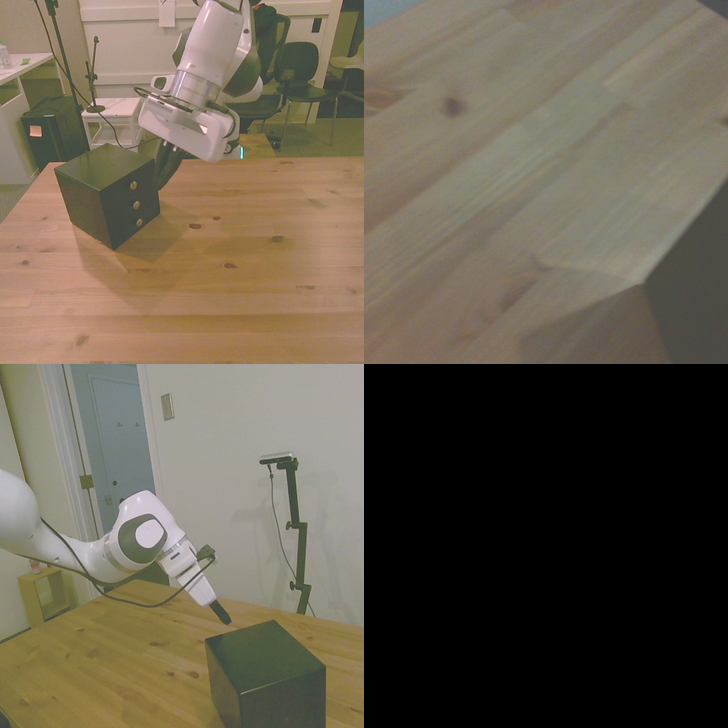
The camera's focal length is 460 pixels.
1. Which one's further back, point column 706, row 137 or point column 685, row 305?
point column 706, row 137
2. What's the depth of point column 553, row 328 in this frame (m)? Just the number.
0.305
3. Which has the lower depth value, point column 657, row 177 or point column 670, row 86?
point column 657, row 177
4. What distance is point column 529, row 97 from the camera at (m)? Just the number.
0.412
5. What distance separates point column 391, row 213 from the camera (m)? Just the number.
0.335
6. how far away is point column 685, row 305 from point column 529, row 97
Measure in m. Just the number.
0.226
7. What's the distance between point column 391, row 213 and point column 670, row 86 (m)? Just the number.
0.280
